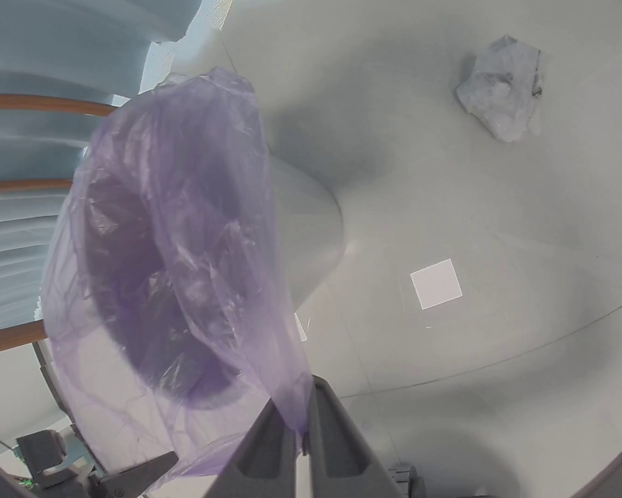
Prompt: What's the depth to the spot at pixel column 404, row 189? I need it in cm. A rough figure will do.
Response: 30 cm

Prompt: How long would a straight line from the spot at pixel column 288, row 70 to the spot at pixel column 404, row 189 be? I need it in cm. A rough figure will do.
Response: 26 cm

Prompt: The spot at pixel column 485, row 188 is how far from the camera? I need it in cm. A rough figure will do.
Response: 26 cm

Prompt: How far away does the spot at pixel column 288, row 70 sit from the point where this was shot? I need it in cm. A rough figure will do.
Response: 33 cm

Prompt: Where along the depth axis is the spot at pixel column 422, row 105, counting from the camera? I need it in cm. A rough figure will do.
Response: 28 cm

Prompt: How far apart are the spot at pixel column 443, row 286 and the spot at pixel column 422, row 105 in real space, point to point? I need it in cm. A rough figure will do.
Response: 24 cm

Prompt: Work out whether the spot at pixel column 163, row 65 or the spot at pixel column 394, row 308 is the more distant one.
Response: The spot at pixel column 163, row 65

